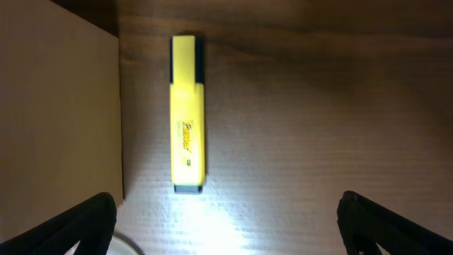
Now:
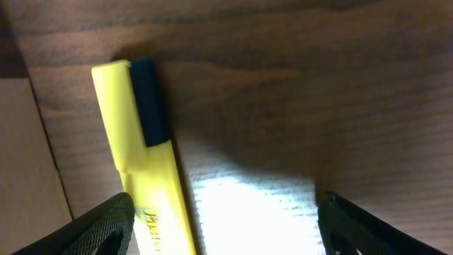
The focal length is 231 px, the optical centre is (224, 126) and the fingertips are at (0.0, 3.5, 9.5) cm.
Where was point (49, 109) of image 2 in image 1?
[126, 59]
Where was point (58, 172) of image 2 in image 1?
[120, 100]
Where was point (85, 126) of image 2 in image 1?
[147, 73]
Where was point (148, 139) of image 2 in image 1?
[196, 78]
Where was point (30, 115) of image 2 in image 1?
[113, 60]
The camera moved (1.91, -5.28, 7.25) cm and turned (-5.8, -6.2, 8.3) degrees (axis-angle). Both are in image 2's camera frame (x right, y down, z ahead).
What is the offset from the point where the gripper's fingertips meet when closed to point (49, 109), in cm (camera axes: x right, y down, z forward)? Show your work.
Same point in image 1: (126, 59)
Lens distortion: small
With the camera's turn undone = (126, 59) rotated by (5.8, 6.2, -8.3) degrees = (142, 49)
Disparity in x = 142 - 49 = 93 px
Pixels from centre = 142 - 224 = -82 px
Depth = (focal length × move right - pixels from centre × move ahead) / disparity = (231 × 1.91 - (-82) × 7.25) / 93 = (441.21 - (-594.5)) / 93 = 1035.71 / 93 = 11.1 cm
Right of the camera = (x - centre x) × depth / focal length = (49 - 224) × 11.1 / 231 = -8.4 cm
Down from the camera = (y - centre y) × depth / focal length = (109 - 126) × 11.1 / 231 = -0.8 cm
Offset = (right, down, depth) - fingertips = (-8.4, -0.8, 11.1) - (0.0, 3.5, 9.5) = (-8.4, -4.3, 1.6) cm
Between the fingers? no
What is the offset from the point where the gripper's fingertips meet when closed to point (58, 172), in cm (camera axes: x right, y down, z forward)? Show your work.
Same point in image 1: (120, 100)
Lens distortion: small
With the camera's turn undone = (120, 100) rotated by (5.8, 6.2, -8.3) degrees = (143, 91)
Disparity in x = 143 - 58 = 85 px
Pixels from centre = 143 - 224 = -81 px
Depth = (focal length × move right - pixels from centre × move ahead) / disparity = (231 × 1.91 - (-81) × 7.25) / 85 = (441.21 - (-587.25)) / 85 = 1028.46 / 85 = 12.1 cm
Right of the camera = (x - centre x) × depth / focal length = (58 - 224) × 12.1 / 231 = -8.7 cm
Down from the camera = (y - centre y) × depth / focal length = (172 - 126) × 12.1 / 231 = 2.4 cm
Offset = (right, down, depth) - fingertips = (-8.7, 2.4, 12.1) - (0.0, 3.5, 9.5) = (-8.7, -1.1, 2.6) cm
Between the fingers? no
